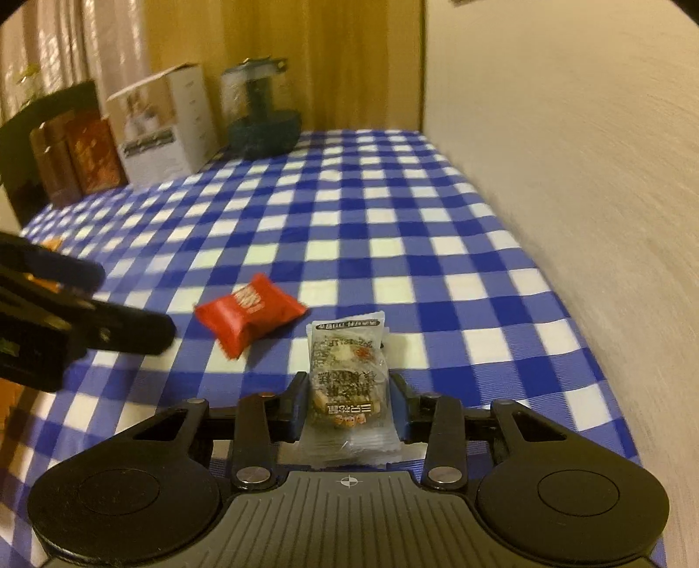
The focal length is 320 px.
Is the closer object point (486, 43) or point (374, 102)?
point (486, 43)

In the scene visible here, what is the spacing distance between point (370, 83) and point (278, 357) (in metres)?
0.527

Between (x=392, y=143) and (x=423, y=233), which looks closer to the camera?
(x=423, y=233)

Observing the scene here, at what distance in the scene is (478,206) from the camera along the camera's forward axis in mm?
319

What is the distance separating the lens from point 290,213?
33.0 cm

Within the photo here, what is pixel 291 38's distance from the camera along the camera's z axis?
1.387ft

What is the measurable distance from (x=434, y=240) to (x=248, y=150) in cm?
34.7

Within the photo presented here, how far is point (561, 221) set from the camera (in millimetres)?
210

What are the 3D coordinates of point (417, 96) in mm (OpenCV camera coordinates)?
(129, -381, 511)

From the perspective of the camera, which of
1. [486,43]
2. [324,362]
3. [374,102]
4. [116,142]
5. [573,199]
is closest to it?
[324,362]

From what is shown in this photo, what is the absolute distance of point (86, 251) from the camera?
1.070 feet

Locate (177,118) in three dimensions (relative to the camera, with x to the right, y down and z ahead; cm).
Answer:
(-25.6, -27.6, 38.5)

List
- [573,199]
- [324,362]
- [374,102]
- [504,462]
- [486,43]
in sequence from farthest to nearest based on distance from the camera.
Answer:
[374,102], [486,43], [573,199], [324,362], [504,462]

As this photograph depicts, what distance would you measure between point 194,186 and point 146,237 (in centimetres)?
13.6

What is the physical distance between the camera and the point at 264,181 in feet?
1.321

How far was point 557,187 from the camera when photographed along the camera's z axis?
208mm

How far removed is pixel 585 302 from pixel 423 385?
0.449ft

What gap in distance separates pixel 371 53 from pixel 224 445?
0.602m

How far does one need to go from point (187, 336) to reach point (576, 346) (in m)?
0.270

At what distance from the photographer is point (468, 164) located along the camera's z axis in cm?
37.9

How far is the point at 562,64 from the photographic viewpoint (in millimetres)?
155

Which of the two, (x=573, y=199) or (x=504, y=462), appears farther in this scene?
(x=573, y=199)

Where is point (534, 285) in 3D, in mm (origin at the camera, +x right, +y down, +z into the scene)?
(146, -13, 227)
